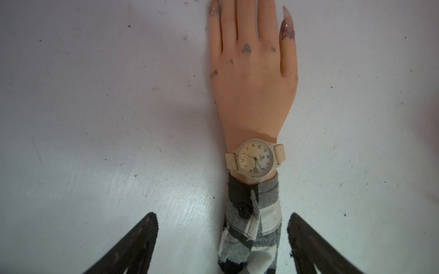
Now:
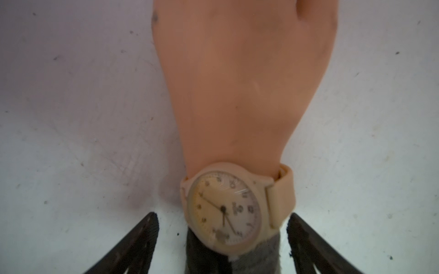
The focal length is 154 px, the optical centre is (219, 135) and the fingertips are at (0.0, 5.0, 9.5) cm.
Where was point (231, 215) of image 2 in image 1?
[259, 160]
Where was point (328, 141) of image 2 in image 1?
[300, 137]
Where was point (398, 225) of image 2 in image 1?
[346, 191]
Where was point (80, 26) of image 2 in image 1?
[168, 72]
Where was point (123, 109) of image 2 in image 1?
[187, 117]
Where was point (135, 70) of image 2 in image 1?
[194, 96]
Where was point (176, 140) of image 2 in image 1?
[215, 136]
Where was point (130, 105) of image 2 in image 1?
[190, 115]
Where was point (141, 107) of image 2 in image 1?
[197, 116]
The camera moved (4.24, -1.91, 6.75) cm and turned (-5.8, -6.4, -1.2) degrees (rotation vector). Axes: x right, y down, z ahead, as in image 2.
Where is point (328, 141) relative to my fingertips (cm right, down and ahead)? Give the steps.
Same point in image 1: (300, 137)
Lens distortion: small
With the camera's turn undone = (300, 137) rotated by (5.8, 6.4, 1.2) degrees = (324, 123)
Disparity in y = 123 - 141 = -18 px
Pixels from centre = 123 - 135 = -12 px
Depth = (focal length * move down - pixels from centre * move ahead) / disparity = (154 * (-1.91) - (-12) * 6.75) / (-18) = (-294.14 - (-81)) / (-18) = -213.14 / (-18) = 11.8 cm
Right of the camera = (x - centre x) * depth / focal length = (328 - 219) * 11.8 / 154 = 8.4 cm
Down from the camera = (y - centre y) * depth / focal length = (141 - 135) * 11.8 / 154 = 0.5 cm
Offset = (right, down, depth) - fingertips = (8.4, 0.5, 11.8) - (0.0, 5.0, 9.5) = (8.4, -4.5, 2.3) cm
Between the fingers? no
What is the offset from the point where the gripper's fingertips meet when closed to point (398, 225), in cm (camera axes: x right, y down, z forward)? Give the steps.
Same point in image 1: (346, 191)
Lens distortion: small
With the camera's turn undone = (346, 191) rotated by (5.8, 6.4, 1.2) degrees = (372, 182)
Disparity in y = 182 - 225 = -43 px
Pixels from centre = 182 - 135 = 47 px
Depth = (focal length * move down - pixels from centre * move ahead) / disparity = (154 * (-1.91) - 47 * 6.75) / (-43) = (-294.14 - 317.25) / (-43) = -611.39 / (-43) = 14.2 cm
Right of the camera ≈ 16.6 cm
Down from the camera ≈ 7.9 cm
Offset = (right, down, depth) - fingertips = (16.6, 7.9, 14.2) - (0.0, 5.0, 9.5) = (16.6, 2.9, 4.7) cm
Between the fingers? no
